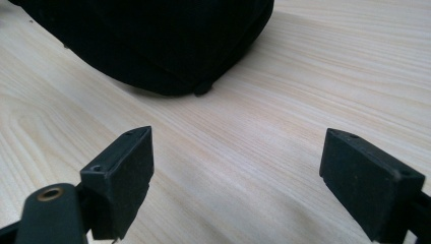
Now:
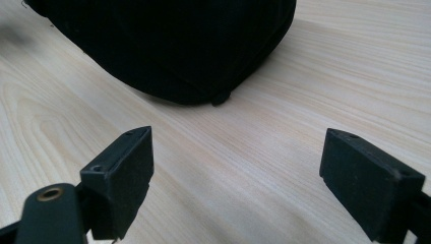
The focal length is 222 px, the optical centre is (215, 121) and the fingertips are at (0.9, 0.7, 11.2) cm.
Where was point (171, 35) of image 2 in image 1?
[148, 22]
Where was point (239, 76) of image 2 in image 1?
[221, 66]
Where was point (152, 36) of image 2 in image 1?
[130, 23]
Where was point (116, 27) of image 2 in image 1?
[92, 16]
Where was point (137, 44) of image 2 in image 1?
[114, 32]
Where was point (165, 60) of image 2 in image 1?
[143, 49]
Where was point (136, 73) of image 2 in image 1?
[115, 63]
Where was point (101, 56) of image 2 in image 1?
[79, 46]
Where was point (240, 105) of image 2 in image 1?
[223, 95]
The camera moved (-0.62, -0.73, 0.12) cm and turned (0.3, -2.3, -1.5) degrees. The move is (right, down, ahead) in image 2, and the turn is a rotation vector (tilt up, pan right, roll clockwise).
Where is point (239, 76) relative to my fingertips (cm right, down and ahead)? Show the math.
Same point in image 1: (221, 66)
Lens distortion: small
Corrected for the turn = (221, 66) rotated by (-0.3, 2.3, 1.5) degrees = (231, 67)
Disparity in y = 67 − 76 = -9 px, too small to triangulate
Depth ≈ 18.5 cm
Right of the camera = (x − centre x) × depth ÷ focal length = (239 − 215) × 18.5 ÷ 222 = 2.0 cm
Down from the camera = (y − centre y) × depth ÷ focal length = (76 − 121) × 18.5 ÷ 222 = -3.8 cm
From the fingertips = (right, down, depth) − fingertips = (2.0, -3.8, 18.5) − (0.9, 0.7, 11.2) = (1.1, -4.5, 7.3) cm
Is that point where the fingertips would close? no
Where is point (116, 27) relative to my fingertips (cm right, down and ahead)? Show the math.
Same point in image 1: (92, 16)
Lens distortion: small, but the point shifts too little to triangulate reliably
Depth ≈ 13.5 cm
Right of the camera = (x − centre x) × depth ÷ focal length = (116 − 215) × 13.5 ÷ 222 = -6.0 cm
Down from the camera = (y − centre y) × depth ÷ focal length = (27 − 121) × 13.5 ÷ 222 = -5.7 cm
From the fingertips = (right, down, depth) − fingertips = (-6.0, -5.7, 13.5) − (0.9, 0.7, 11.2) = (-6.9, -6.4, 2.3) cm
Is that point where the fingertips would close? no
